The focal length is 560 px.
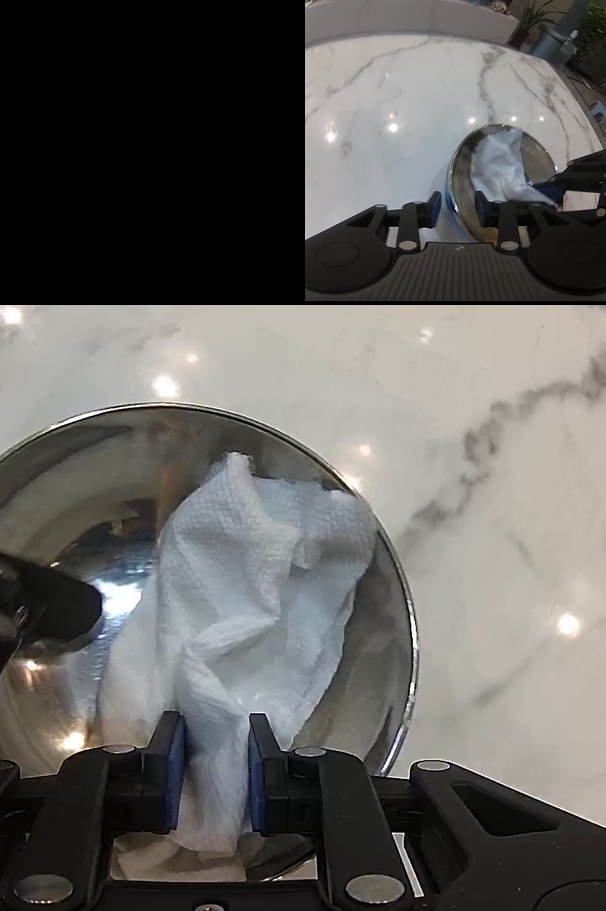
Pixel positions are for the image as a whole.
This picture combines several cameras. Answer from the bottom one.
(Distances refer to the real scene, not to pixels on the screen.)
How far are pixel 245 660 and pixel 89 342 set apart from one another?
0.183 metres

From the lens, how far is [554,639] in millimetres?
243

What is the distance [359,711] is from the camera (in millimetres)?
146

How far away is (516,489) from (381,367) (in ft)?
0.294

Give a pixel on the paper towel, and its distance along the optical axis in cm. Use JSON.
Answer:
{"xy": [259, 575], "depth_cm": 14.0}

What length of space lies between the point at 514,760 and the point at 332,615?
128mm

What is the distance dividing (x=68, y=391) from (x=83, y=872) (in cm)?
22.1

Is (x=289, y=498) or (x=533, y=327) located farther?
(x=533, y=327)

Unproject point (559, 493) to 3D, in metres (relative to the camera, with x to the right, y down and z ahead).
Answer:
(0.135, -0.057, 0.268)

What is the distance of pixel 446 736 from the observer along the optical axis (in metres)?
0.218

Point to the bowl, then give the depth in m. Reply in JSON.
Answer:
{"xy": [79, 506], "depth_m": 0.141}

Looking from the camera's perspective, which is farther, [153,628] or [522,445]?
[522,445]

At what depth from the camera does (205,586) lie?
0.464 ft

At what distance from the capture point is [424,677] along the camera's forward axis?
222mm

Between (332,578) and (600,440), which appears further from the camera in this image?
(600,440)

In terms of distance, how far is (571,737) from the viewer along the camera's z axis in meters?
0.232

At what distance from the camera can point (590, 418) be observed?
0.293 meters

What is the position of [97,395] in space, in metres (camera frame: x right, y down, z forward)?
(-0.087, -0.094, 0.223)

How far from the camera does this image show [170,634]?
0.460 ft
